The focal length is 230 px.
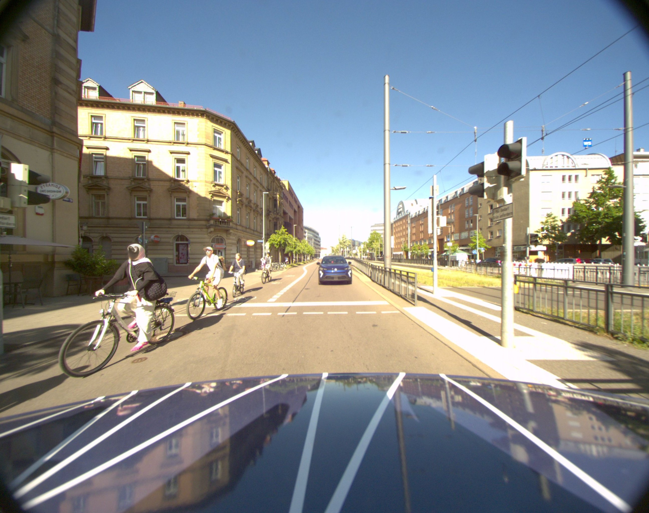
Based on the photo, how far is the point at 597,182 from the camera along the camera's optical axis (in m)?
34.0

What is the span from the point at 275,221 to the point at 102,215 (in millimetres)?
23964

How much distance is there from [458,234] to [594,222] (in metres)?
27.9

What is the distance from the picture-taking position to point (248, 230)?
96.1 feet

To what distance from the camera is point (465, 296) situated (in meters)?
9.01

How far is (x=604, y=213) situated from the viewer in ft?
104

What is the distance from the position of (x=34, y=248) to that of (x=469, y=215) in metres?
66.0

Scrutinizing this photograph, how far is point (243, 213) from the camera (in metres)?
27.9

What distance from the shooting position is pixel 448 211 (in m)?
65.0

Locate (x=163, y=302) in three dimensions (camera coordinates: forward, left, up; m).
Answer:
(3.91, 2.78, -0.75)

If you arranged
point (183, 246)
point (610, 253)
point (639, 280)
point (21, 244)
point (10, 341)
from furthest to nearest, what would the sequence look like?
point (610, 253) → point (183, 246) → point (639, 280) → point (21, 244) → point (10, 341)

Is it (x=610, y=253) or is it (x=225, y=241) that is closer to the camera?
(x=225, y=241)

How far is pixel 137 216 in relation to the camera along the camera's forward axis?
22103 millimetres

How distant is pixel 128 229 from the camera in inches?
847

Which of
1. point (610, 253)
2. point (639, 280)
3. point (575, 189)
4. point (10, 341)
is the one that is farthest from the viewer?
point (610, 253)

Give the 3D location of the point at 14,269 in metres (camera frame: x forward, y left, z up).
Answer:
(7.68, 10.51, -0.34)

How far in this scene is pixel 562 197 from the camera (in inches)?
1540

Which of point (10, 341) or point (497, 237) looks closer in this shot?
point (10, 341)

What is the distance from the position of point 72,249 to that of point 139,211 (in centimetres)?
1575

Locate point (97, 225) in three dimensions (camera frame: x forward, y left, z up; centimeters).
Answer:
(2100, 2109, 308)

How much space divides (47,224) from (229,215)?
16098 millimetres

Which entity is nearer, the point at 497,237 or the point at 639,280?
the point at 639,280

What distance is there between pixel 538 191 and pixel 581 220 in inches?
285
